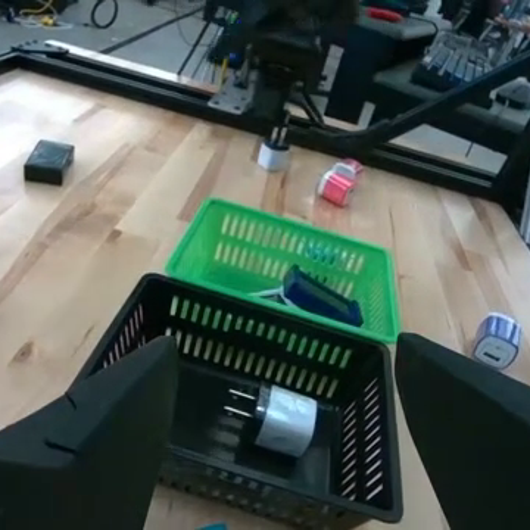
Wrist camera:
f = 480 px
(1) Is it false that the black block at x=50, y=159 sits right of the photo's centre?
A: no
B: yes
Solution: B
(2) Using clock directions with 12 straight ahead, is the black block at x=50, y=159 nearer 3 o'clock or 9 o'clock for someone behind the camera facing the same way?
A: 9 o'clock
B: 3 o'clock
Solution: A
